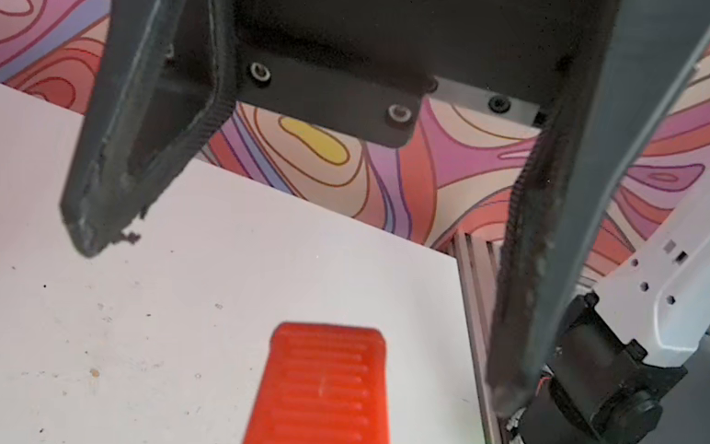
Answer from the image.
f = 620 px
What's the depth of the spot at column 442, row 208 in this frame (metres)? I'd estimate 0.786 metres.
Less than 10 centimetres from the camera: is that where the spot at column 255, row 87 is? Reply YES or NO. NO.
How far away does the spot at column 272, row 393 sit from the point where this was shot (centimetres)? Its depth is about 9.0 centimetres.
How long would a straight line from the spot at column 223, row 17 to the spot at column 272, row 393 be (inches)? About 3.6 inches, straight-line.
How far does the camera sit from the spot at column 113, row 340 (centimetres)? Somewhere near 45.9 centimetres.
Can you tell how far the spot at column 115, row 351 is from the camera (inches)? About 17.8 inches.
